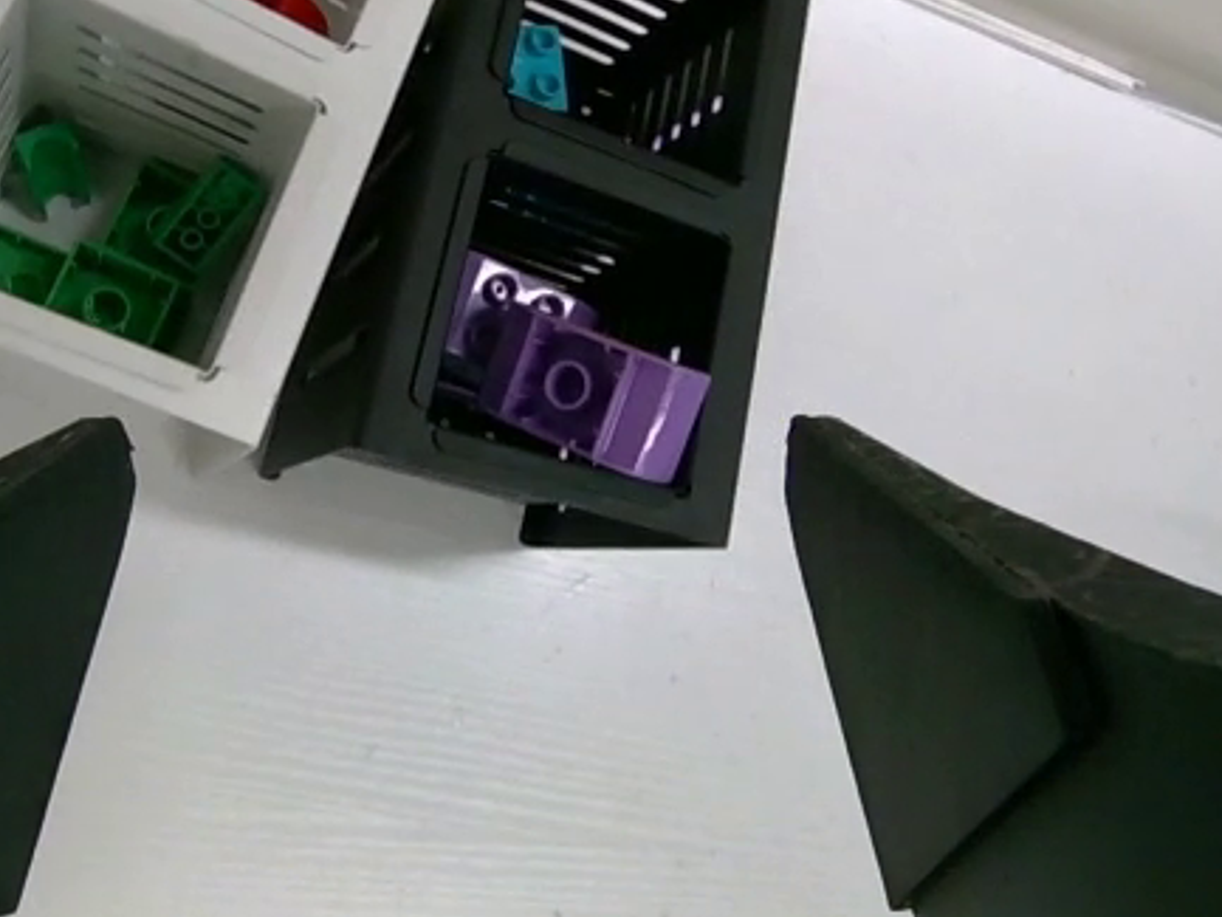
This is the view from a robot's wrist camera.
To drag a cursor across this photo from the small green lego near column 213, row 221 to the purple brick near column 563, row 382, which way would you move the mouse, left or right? Right.
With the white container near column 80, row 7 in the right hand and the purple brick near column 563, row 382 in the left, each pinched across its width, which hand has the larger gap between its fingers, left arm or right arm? Right arm.
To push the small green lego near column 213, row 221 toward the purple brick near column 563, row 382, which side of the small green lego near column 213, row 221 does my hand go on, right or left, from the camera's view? Left.
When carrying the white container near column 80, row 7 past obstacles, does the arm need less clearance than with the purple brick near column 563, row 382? No.
